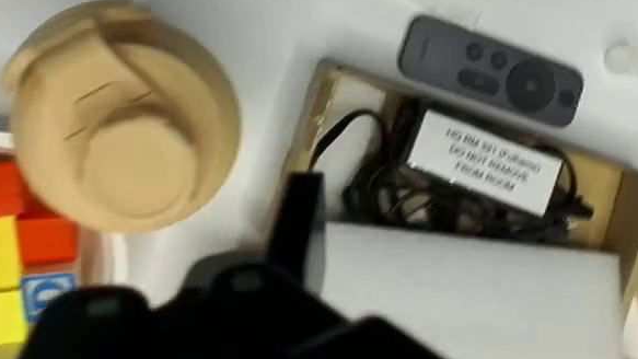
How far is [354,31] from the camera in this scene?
1.753ft

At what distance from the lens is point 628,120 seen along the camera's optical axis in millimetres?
581

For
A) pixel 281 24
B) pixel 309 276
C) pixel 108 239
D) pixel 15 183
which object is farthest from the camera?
pixel 281 24

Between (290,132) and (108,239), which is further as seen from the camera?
(290,132)

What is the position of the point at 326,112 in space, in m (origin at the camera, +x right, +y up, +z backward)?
(0.005, 0.044, -0.524)

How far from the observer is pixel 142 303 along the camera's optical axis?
0.114 m

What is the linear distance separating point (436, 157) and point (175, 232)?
0.575ft

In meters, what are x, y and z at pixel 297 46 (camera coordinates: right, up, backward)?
(-0.014, 0.088, -0.529)

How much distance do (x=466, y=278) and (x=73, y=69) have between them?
1.017 feet

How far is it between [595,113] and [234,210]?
27.0 cm

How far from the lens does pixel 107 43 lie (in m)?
0.281

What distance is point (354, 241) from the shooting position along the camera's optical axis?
0.500m

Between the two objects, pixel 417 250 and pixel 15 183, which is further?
pixel 417 250

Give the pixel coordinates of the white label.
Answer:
(484, 162)

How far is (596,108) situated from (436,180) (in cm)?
15.2

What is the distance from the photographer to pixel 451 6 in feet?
1.766

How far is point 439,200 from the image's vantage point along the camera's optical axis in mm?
542

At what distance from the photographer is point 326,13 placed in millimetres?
530
